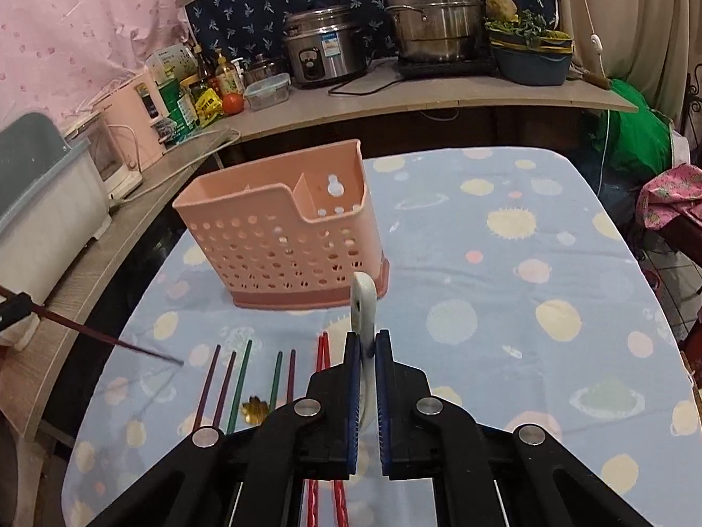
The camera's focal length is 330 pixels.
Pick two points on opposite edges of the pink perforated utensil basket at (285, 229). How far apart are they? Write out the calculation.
Real span ≈ 15.9 cm
Edge pixels: (263, 159), (298, 309)
Apparent span = sqrt((298 - 263)^2 + (309 - 159)^2) = 154 px
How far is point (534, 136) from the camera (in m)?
0.786
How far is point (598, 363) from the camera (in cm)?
22.4
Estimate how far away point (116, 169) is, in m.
0.590
